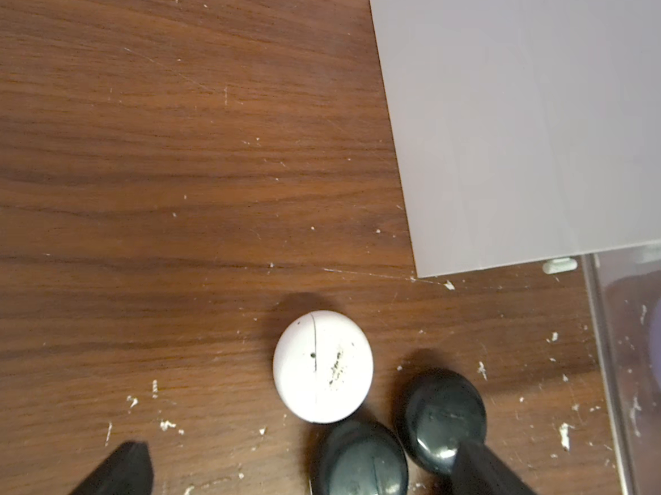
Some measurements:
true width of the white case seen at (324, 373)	4.9 centimeters
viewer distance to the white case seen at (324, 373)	17.7 centimeters
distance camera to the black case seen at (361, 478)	17.3 centimeters
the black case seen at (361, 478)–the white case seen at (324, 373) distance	4.6 centimeters
